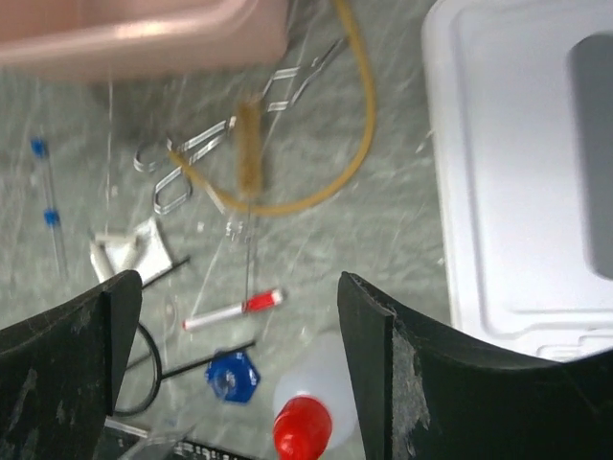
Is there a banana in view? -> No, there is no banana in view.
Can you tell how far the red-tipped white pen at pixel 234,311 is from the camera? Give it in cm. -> 40.2 cm.
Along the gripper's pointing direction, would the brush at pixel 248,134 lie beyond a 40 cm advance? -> Nope.
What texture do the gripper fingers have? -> Fine parallel ridges
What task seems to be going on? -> Sorting or picking up lab tools
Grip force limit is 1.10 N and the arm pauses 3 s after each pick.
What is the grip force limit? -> 1.10 N
